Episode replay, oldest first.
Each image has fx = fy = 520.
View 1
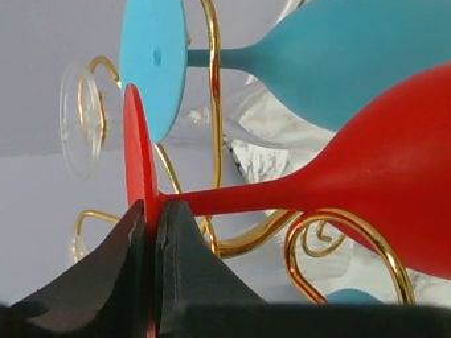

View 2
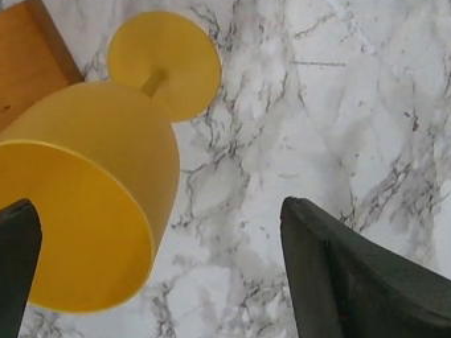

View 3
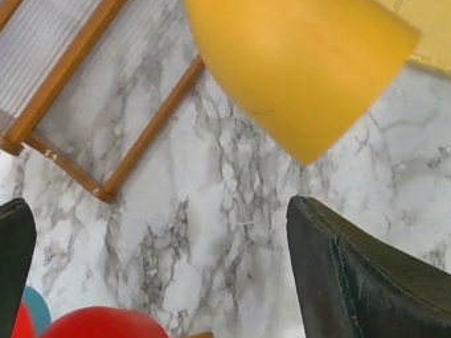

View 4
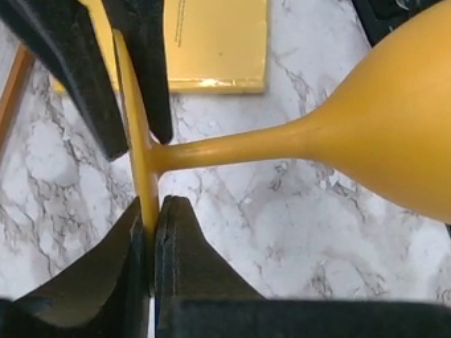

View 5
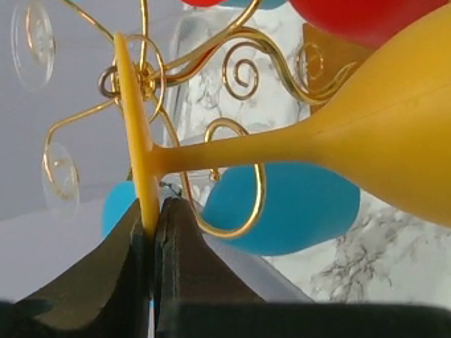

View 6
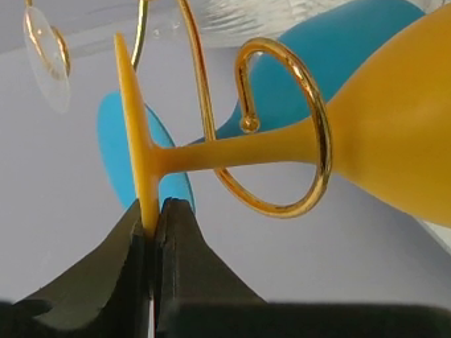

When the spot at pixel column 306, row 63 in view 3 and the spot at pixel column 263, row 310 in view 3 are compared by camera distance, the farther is the spot at pixel column 263, row 310 in view 3.
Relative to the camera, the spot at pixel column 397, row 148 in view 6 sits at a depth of 5.7in.
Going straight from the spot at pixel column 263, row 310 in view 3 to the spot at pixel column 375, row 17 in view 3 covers 15.1in.
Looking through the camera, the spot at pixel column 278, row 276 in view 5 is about 28.1in away.
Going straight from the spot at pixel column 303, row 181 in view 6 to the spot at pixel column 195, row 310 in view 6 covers 22.8in.
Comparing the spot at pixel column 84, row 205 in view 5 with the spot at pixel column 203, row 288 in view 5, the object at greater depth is the spot at pixel column 84, row 205 in view 5.
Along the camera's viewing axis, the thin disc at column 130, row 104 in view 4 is 5.3in out.
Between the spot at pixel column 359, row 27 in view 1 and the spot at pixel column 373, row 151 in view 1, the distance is 4.0in.
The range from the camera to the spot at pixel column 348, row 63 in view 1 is 9.3in.
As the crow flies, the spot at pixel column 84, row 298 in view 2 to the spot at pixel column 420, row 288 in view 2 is 6.3in.
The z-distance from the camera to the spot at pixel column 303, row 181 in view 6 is 23.8in.
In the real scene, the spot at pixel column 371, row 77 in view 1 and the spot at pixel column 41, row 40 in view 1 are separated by 17.2in, point to point.
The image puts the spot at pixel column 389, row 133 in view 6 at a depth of 5.7in.
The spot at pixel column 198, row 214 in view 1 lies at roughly 6.2in from the camera.
